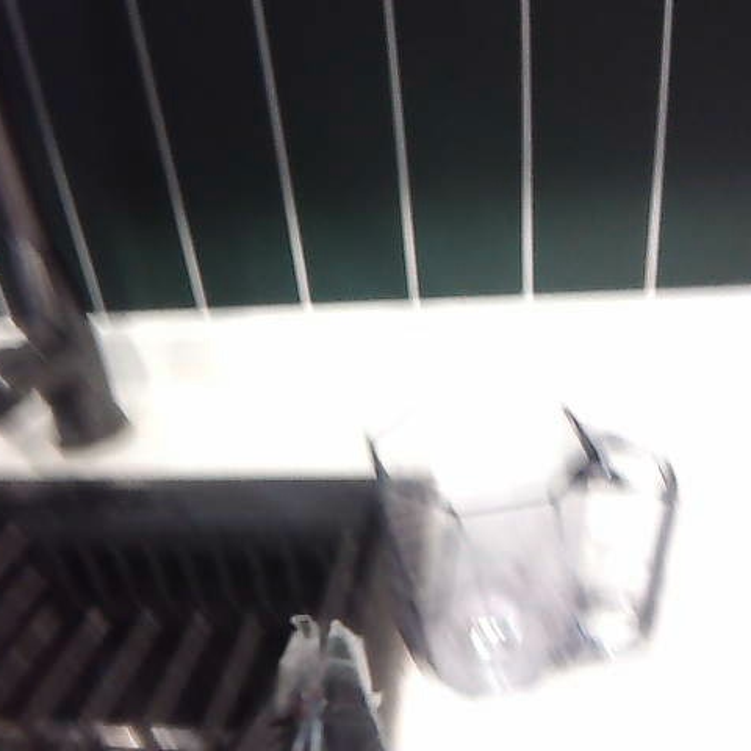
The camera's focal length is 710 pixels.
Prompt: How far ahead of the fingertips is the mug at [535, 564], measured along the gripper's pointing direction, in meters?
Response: 0.176 m

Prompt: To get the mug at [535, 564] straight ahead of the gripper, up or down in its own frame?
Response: down

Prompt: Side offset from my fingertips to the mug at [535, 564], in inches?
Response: 2.9 in to the right

